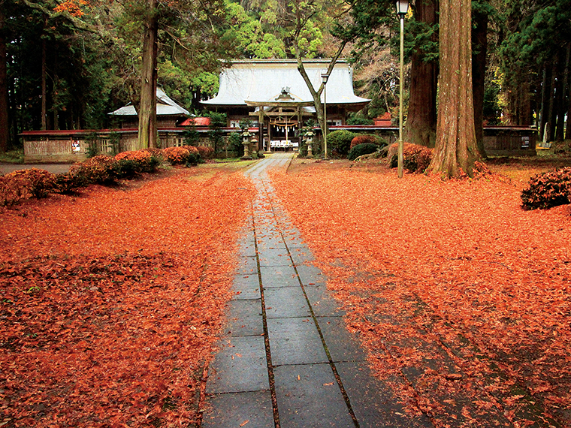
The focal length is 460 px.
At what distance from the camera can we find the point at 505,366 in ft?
8.76

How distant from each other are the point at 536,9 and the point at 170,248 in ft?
57.5

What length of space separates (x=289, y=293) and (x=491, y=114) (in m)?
27.1

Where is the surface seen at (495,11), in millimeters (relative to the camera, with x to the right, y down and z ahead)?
(6287, -6062, 13812)

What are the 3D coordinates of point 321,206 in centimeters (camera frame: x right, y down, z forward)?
(68, -13, 860)

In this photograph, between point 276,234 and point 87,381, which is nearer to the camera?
point 87,381

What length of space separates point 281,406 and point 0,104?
93.4ft

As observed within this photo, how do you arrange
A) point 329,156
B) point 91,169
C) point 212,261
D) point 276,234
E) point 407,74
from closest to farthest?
point 212,261
point 276,234
point 91,169
point 329,156
point 407,74

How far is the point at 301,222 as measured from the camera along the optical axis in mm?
7234

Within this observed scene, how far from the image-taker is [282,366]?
2.73 metres

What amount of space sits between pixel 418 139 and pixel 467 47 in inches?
178

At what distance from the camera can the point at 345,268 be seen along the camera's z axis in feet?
15.4

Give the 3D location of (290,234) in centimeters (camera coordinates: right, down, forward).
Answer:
(7, 29, 643)

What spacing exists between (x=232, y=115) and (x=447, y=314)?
30323 mm

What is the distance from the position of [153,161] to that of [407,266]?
11.9m

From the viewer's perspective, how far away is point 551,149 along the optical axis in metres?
26.8

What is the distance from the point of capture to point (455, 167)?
10.5 metres

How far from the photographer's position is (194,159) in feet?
64.8

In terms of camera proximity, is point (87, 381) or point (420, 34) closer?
point (87, 381)

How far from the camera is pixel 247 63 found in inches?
1391

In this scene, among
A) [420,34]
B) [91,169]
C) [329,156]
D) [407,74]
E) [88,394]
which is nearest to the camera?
[88,394]

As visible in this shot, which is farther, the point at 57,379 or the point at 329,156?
the point at 329,156

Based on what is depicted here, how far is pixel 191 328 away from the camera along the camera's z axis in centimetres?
329
